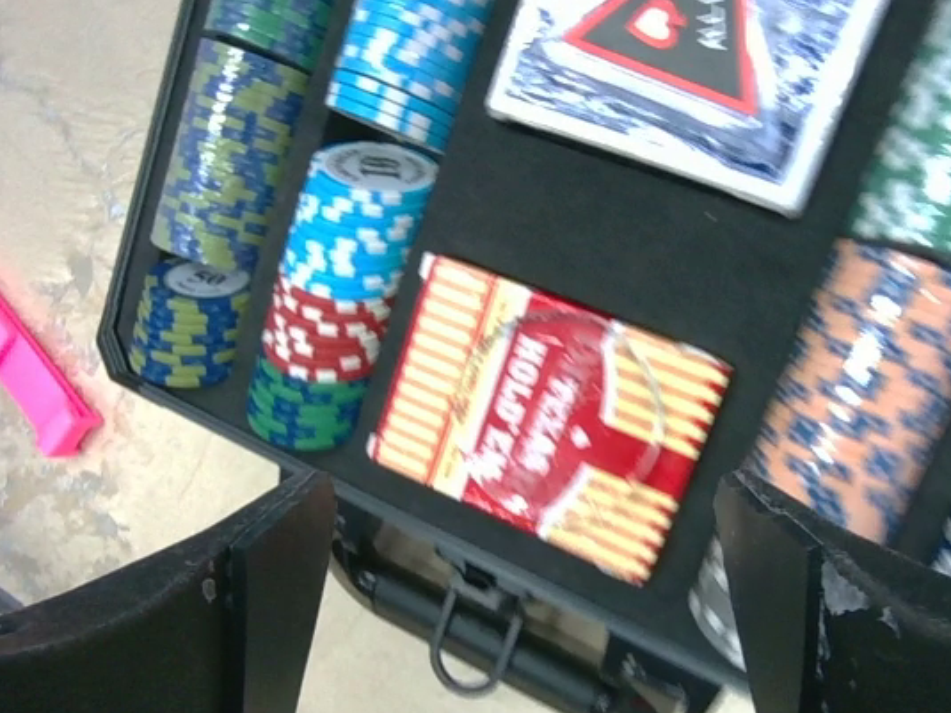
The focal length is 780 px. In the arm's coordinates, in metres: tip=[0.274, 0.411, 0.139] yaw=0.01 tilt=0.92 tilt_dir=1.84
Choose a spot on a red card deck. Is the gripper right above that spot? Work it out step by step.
Red card deck: pixel (548, 418)
Where the gripper would land: (604, 457)
Error right in the image ≈ -0.016 m
Error up in the image ≈ 0.011 m
Image right, in the arm's axes = (cos(yaw), sin(yaw)) = (cos(0.01), sin(0.01)) = (1.000, 0.010)
Image up, in the arm's axes = (-sin(yaw), cos(yaw)) = (-0.010, 1.000)
Move = error right × image right + error up × image up = -0.016 × (1.000, 0.010) + 0.011 × (-0.010, 1.000) = (-0.016, 0.011) m
Target = tip + move = (0.274, 0.411) + (-0.016, 0.011) = (0.258, 0.422) m
Distance to move = √((-0.016)² + 0.011²) = 0.019 m
Lined up (within 0.02 m)? 0.019 < 0.02, so yes
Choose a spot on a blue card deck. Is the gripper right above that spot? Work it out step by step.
Blue card deck: pixel (690, 57)
Where the gripper would land: (604, 457)
Error right in the image ≈ 0.024 m
Error up in the image ≈ 0.104 m
Image right, in the arm's axes = (cos(yaw), sin(yaw)) = (cos(0.01), sin(0.01)) = (1.000, 0.010)
Image up, in the arm's axes = (-sin(yaw), cos(yaw)) = (-0.010, 1.000)
Move = error right × image right + error up × image up = 0.024 × (1.000, 0.010) + 0.104 × (-0.010, 1.000) = (0.023, 0.104) m
Target = tip + move = (0.274, 0.411) + (0.023, 0.104) = (0.297, 0.515) m
Distance to move = √(0.023² + 0.104²) = 0.107 m
Lined up (within 0.02 m)? 0.107 ≥ 0.02, so no
